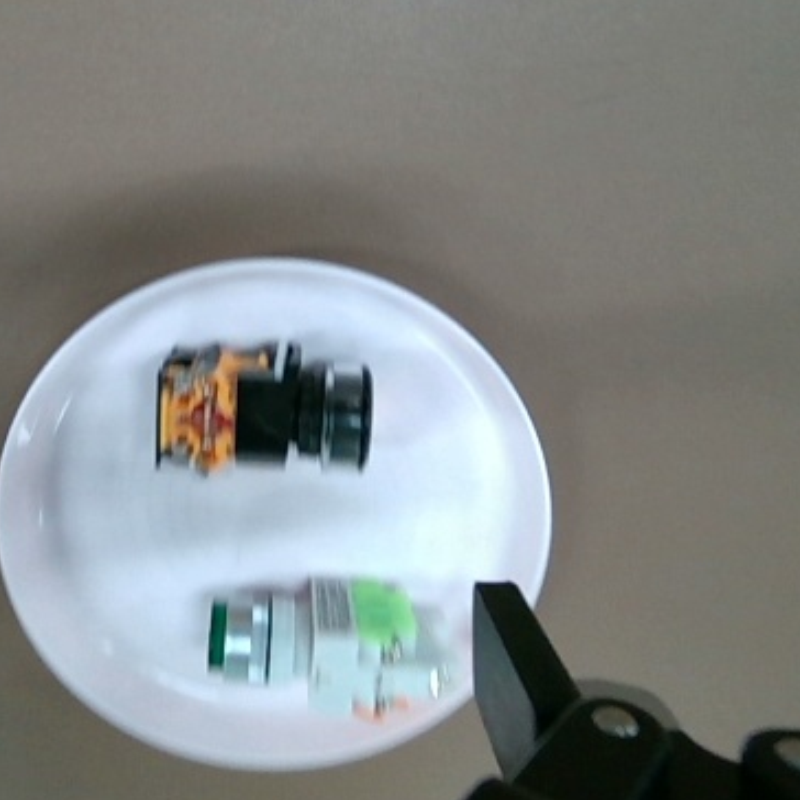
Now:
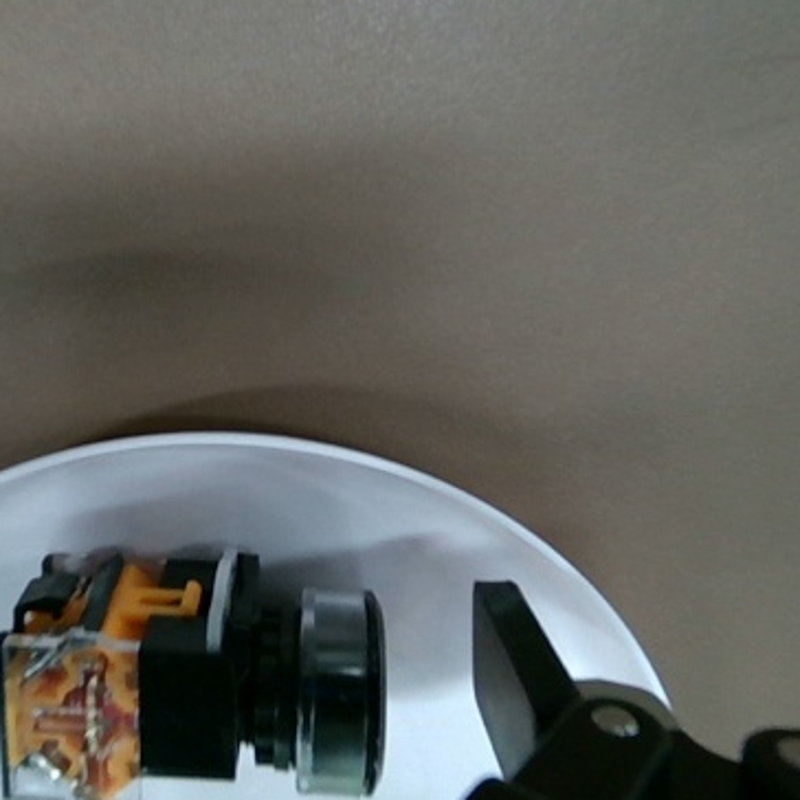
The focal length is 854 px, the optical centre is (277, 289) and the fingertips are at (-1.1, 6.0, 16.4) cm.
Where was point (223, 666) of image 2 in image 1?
[283, 391]
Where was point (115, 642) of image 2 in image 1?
[223, 376]
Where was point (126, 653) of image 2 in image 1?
[229, 381]
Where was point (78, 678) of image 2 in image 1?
[201, 396]
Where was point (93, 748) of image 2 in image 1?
[207, 438]
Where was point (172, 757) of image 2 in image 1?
[253, 442]
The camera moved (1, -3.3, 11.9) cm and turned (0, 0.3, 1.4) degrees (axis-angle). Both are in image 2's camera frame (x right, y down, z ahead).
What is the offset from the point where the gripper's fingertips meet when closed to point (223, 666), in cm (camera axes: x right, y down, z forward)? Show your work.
Match in image 1: (283, 391)
Lens distortion: small
Corrected for the turn = (283, 391) rotated by (0, -0.3, -1.4) degrees = (281, 391)
Disparity in y = 391 - 666 = -275 px
Pixels from centre = 391 - 289 = 102 px
Depth = (focal length * move down - pixels from centre * move ahead) / disparity = (854 * (-3.3) - 102 * 11.9) / (-275) = (-2818.2 - 1213.8) / (-275) = -4032 / (-275) = 14.7 cm
Right of the camera = (x - centre x) * depth / focal length = (223 - 277) * 14.7 / 854 = -0.9 cm
Down from the camera = (y - centre y) * depth / focal length = (666 - 289) * 14.7 / 854 = 6.5 cm
From the fingertips = (right, down, depth) - fingertips = (-0.9, 6.5, 14.7) - (-1.1, 6.0, 16.4) = (0.2, 0.5, -1.7) cm
Is that point where the fingertips would close? yes
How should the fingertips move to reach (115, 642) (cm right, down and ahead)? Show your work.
Match in image 1: (223, 376)
Lens distortion: small
Corrected for the turn = (223, 376) rotated by (0, -0.3, -1.4) degrees = (221, 377)
Disparity in y = 377 - 642 = -265 px
Pixels from centre = 377 - 289 = 88 px
Depth = (focal length * move down - pixels from centre * move ahead) / disparity = (854 * (-3.3) - 88 * 11.9) / (-265) = (-2818.2 - 1047.2) / (-265) = -3865.4 / (-265) = 14.6 cm
Right of the camera = (x - centre x) * depth / focal length = (115 - 277) * 14.6 / 854 = -2.8 cm
Down from the camera = (y - centre y) * depth / focal length = (642 - 289) * 14.6 / 854 = 6.0 cm
From the fingertips = (right, down, depth) - fingertips = (-2.8, 6.0, 14.6) - (-1.1, 6.0, 16.4) = (-1.7, 0.0, -1.8) cm
Is that point where the fingertips would close? yes
